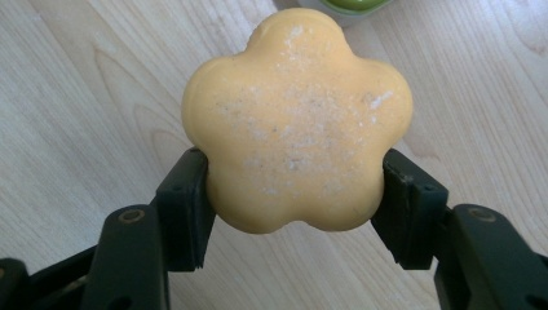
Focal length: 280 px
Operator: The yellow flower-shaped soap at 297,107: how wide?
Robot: 5.9cm
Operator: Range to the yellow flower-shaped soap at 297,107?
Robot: 7.0cm
